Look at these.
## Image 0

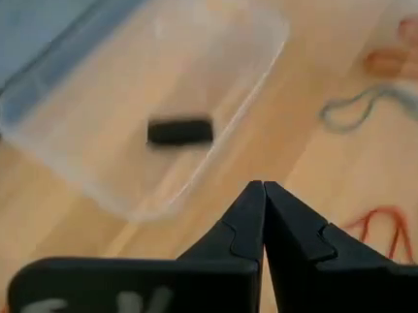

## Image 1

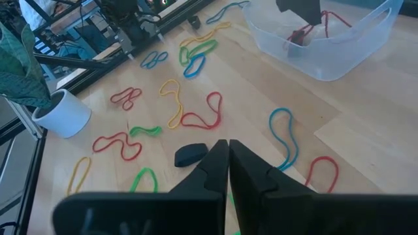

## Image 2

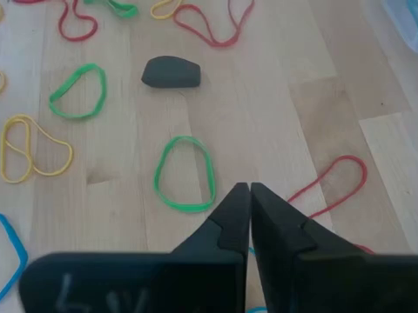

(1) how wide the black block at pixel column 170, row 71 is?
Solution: About 2.8 cm.
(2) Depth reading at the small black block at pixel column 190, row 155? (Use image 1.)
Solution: The depth is 30.5 cm.
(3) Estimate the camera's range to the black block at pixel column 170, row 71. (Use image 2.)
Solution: 25.1 cm or so.
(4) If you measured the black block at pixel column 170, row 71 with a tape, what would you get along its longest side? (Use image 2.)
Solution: I'd guess 5.1 cm.
